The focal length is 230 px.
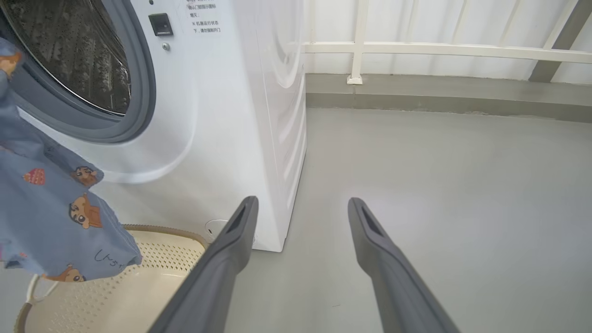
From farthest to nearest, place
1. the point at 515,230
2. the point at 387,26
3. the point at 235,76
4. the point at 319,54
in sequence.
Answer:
the point at 319,54, the point at 387,26, the point at 515,230, the point at 235,76

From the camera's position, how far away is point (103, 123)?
1.271 feet

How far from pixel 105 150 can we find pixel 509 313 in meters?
0.760

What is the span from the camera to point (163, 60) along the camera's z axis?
261 millimetres

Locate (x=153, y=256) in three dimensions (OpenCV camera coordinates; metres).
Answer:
(-0.299, 0.187, 0.466)

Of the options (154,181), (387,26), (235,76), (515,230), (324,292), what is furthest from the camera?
(387,26)

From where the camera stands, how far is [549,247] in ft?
1.499

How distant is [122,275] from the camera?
1.546ft

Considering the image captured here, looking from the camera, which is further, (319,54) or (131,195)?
(319,54)

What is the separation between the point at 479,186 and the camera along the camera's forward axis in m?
0.605

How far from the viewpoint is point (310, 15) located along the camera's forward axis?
87.1 centimetres

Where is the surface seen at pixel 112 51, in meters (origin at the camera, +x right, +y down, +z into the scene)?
(-0.445, -0.279, 0.523)

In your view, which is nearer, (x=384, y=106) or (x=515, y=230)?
(x=515, y=230)

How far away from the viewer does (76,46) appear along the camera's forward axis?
1.500 feet

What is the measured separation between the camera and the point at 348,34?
903 millimetres

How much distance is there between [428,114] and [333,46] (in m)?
0.469

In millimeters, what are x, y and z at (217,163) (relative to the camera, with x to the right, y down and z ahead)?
(-117, -5, 334)

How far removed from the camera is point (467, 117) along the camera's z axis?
872 millimetres

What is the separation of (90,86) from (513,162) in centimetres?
113.1

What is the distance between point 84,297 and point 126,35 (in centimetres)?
47.1

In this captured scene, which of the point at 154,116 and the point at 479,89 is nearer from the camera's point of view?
the point at 154,116

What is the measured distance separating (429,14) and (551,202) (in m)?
0.736

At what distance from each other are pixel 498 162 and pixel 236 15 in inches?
32.35
